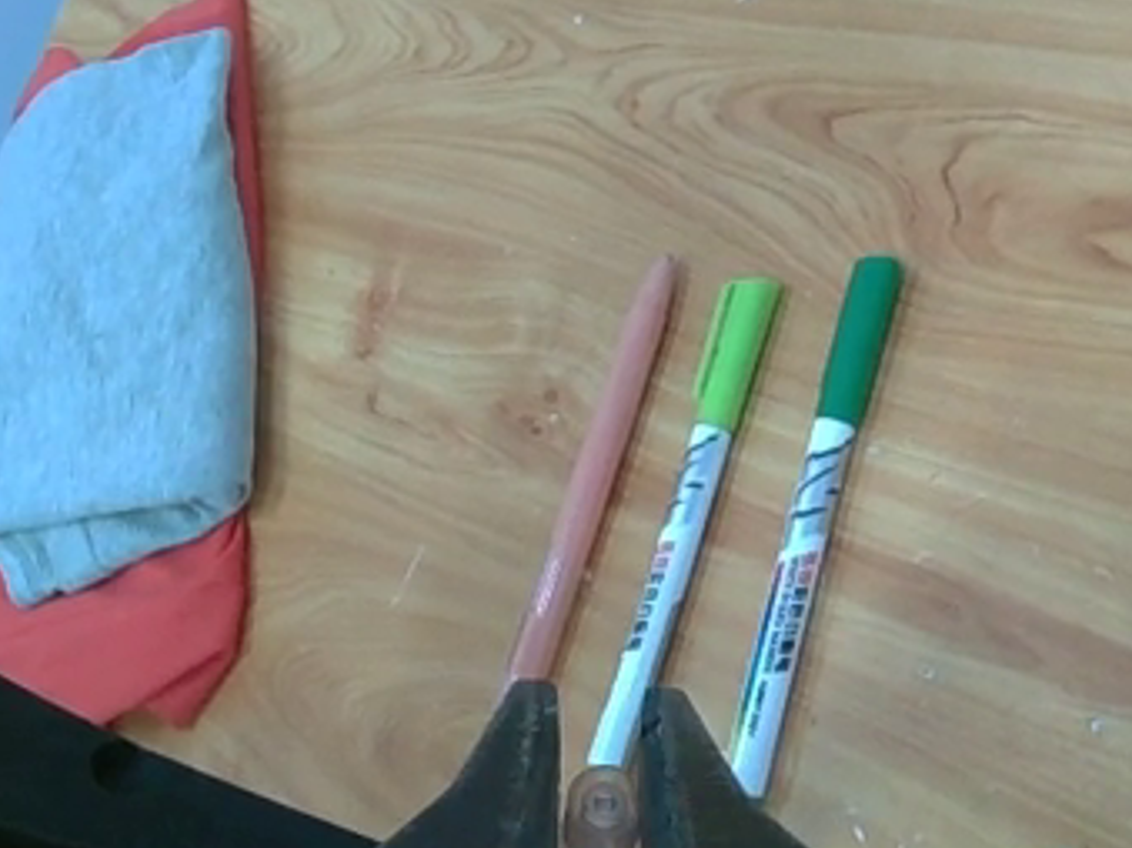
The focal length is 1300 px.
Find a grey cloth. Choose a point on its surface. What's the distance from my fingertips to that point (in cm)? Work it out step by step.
Where the fingertips would meet: at (559, 714), depth ≈ 14.9 cm
Grey cloth: at (71, 435), depth ≈ 46.4 cm
Forward = object depth − fingertip depth = 46.4 − 14.9 = 31.5 cm
Right of the fingertips ≈ -18.9 cm
Down from the fingertips ≈ -5.8 cm
Total distance = √(forward² + right² + down²) = √(31.5² + (-18.9)² + (-5.8)²) = 37.2 cm
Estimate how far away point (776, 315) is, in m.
0.343
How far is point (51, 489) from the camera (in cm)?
46.2
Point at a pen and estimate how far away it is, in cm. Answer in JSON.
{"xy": [873, 285], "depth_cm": 31.6}
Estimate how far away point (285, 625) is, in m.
0.432
